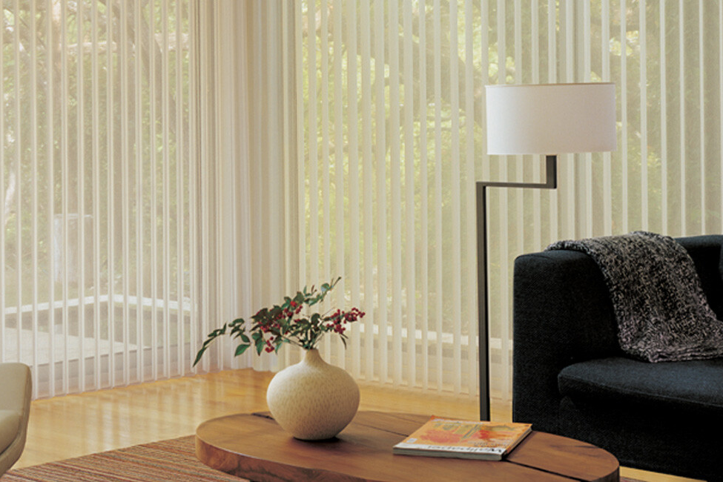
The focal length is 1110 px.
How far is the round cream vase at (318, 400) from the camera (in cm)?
253.1
